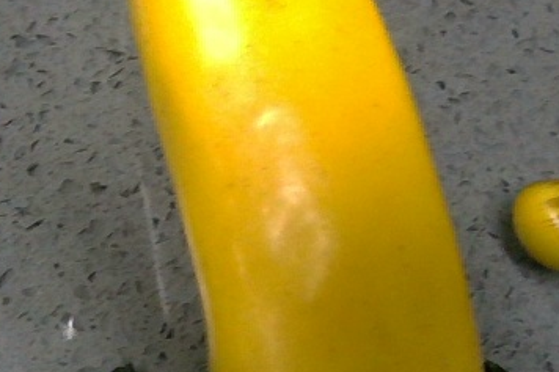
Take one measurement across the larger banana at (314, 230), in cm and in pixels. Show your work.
Actual span ≈ 3.3 cm
Edge pixels: (189, 243), (450, 218)
Span in the image = sqrt((450 - 189)^2 + (243 - 218)^2) = 262 px
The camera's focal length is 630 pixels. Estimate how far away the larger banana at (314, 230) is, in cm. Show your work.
Distance from the camera = focal length * actual span / span in the image = 630 * 3.3 / 262 = 7.9 cm
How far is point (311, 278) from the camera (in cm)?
7.2
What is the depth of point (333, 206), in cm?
7.3
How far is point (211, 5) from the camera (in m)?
0.08
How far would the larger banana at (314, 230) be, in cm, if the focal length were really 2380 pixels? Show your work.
Distance from the camera = focal length * actual span / span in the image = 2380 * 3.3 / 262 = 30.0 cm
